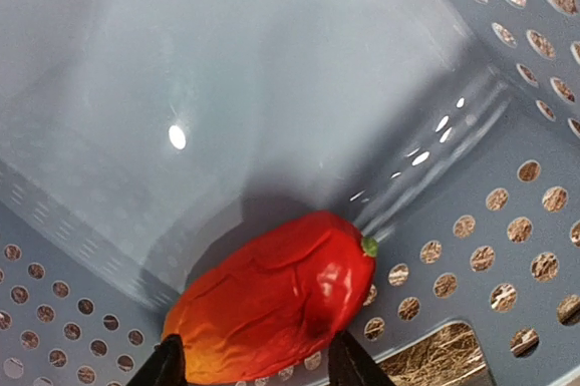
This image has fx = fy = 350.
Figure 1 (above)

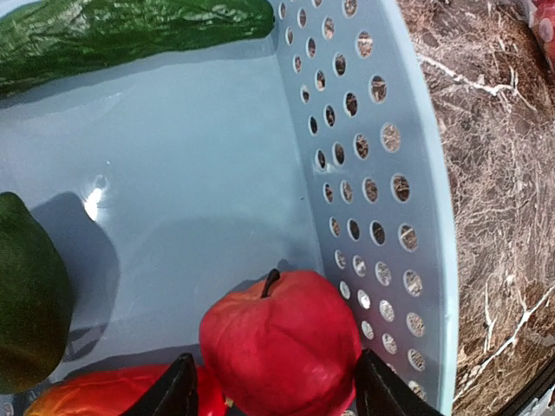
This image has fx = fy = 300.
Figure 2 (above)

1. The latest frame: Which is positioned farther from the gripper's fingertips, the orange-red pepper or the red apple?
orange-red pepper
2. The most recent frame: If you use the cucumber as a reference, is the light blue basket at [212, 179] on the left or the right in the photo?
right
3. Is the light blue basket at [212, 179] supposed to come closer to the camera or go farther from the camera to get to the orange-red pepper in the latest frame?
closer
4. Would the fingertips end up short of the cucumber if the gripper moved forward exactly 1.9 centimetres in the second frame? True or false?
True
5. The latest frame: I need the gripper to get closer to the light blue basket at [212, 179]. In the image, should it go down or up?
up
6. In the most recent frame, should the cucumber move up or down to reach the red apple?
down
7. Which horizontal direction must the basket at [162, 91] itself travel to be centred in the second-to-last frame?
right
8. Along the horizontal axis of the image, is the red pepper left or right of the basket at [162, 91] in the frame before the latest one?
right
